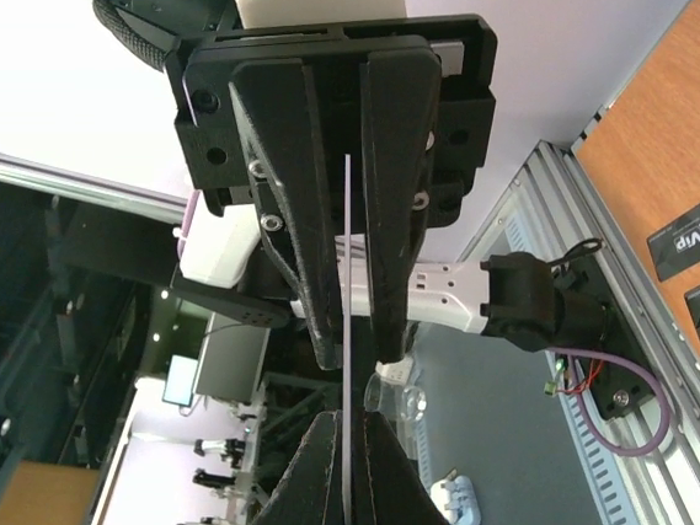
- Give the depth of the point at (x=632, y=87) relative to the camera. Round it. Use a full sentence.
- From the lens, the point at (x=632, y=87) is about 57 cm away.
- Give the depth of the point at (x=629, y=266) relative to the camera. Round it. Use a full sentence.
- From the lens, the point at (x=629, y=266) is about 51 cm away.
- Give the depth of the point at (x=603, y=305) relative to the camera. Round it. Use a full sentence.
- From the lens, the point at (x=603, y=305) is about 52 cm away.
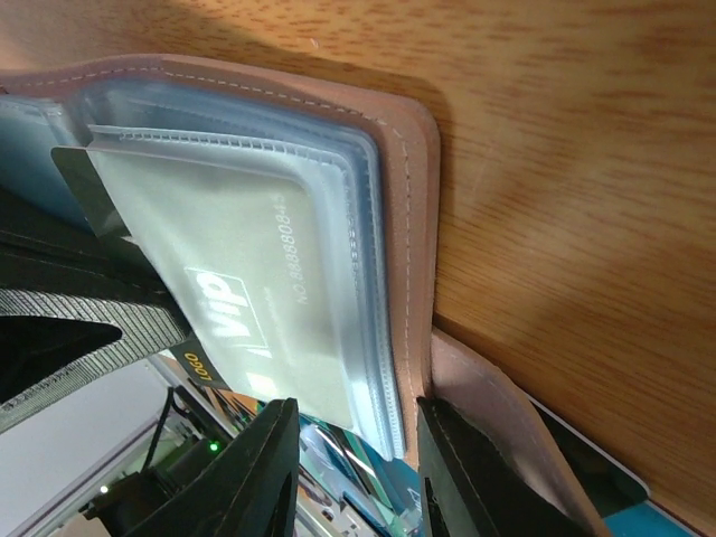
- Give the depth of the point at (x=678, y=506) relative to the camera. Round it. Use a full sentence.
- From the lens, the point at (x=678, y=506) is about 6 cm away.
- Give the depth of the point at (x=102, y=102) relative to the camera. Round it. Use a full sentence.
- From the lens, the point at (x=102, y=102) is about 8 cm away.
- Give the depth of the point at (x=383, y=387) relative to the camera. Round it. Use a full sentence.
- From the lens, the point at (x=383, y=387) is about 9 cm away.
